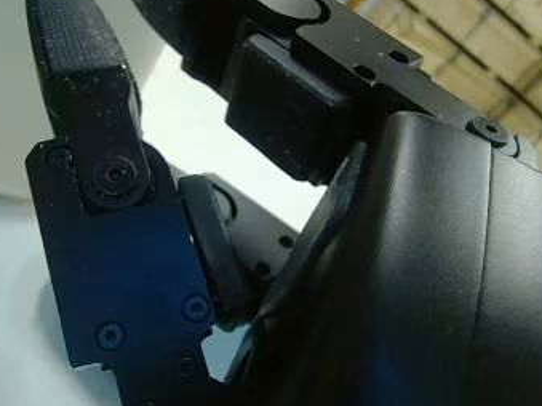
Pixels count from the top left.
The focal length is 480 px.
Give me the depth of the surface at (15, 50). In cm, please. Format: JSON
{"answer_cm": 16.6}

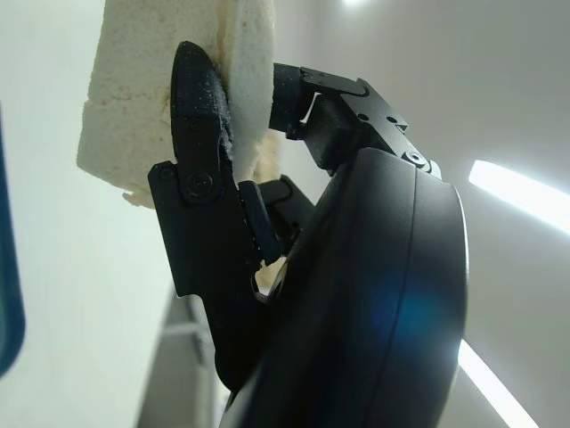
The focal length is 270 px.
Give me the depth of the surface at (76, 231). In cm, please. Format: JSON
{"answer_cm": 31.3}

